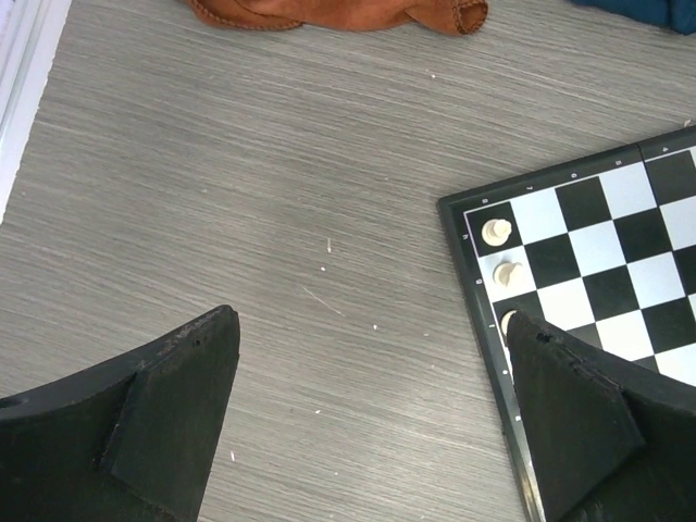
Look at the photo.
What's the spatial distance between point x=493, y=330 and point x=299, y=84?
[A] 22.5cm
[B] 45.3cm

A

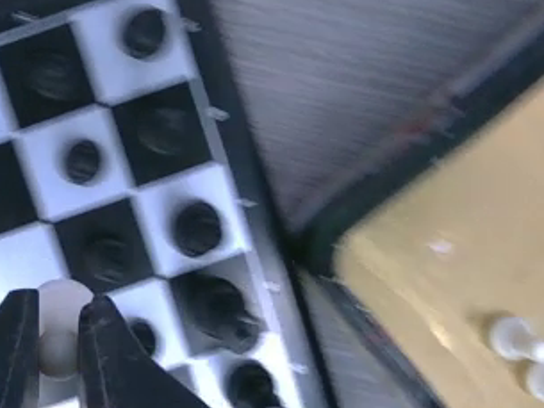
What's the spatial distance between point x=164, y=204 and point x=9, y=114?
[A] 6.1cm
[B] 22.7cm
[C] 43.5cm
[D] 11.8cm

A

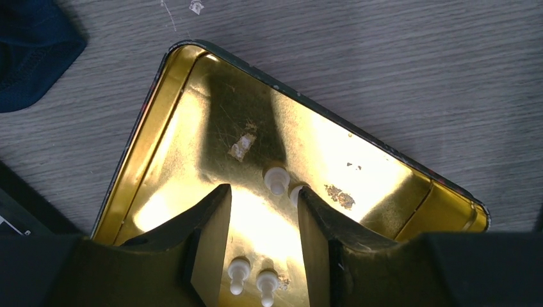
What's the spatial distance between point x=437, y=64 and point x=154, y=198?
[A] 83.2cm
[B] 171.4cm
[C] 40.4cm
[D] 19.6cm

D

